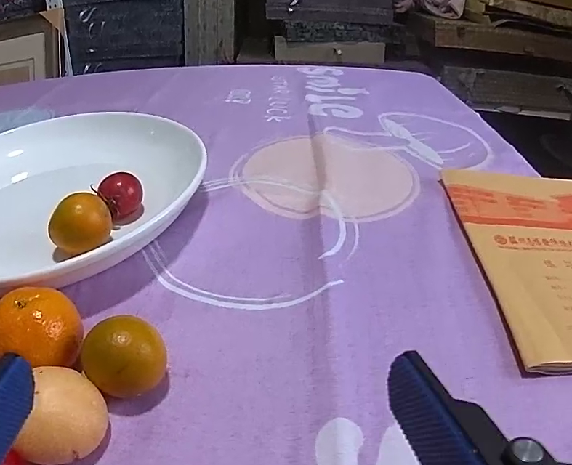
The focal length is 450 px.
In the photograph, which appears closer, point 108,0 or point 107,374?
point 107,374

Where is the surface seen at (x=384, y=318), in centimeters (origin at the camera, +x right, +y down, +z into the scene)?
(5.5, 4.7, 24.2)

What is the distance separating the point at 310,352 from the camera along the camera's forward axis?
219mm

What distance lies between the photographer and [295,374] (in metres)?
0.21

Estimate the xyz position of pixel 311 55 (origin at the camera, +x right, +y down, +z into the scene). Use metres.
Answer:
(0.092, -0.546, 1.312)

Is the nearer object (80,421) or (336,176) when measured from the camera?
(80,421)

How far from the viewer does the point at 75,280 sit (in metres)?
0.23

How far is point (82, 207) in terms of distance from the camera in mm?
243

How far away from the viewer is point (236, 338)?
8.84 inches

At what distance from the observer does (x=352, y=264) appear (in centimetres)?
27.8

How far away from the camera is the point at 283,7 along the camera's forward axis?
4.090ft

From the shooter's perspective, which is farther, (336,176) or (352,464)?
(336,176)

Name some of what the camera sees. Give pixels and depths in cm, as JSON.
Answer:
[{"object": "tan booklet", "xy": [559, 272], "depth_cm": 26.9}, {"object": "white oval plate", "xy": [14, 171], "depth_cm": 35.5}]

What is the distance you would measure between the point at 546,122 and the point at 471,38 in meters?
0.45

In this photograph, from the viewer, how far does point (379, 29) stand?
1.29 meters

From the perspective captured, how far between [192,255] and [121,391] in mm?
119

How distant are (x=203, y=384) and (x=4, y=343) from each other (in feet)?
0.31

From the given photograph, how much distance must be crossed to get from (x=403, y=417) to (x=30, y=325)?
16.0cm
